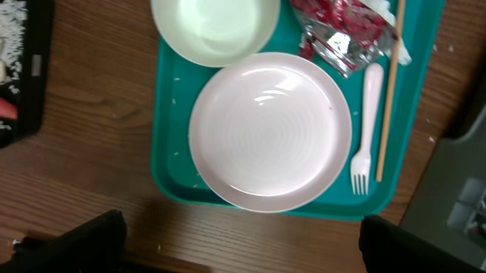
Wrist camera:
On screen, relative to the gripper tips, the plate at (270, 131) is higher.
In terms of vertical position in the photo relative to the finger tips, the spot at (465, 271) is further down.
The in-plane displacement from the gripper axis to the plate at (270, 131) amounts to 33 mm to the right and 54 mm down.
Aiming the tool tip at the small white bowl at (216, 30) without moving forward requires 30 mm to the left and 58 mm up.
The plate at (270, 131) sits 211 mm from the gripper's fingertips.
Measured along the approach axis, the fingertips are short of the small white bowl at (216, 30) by 229 mm.
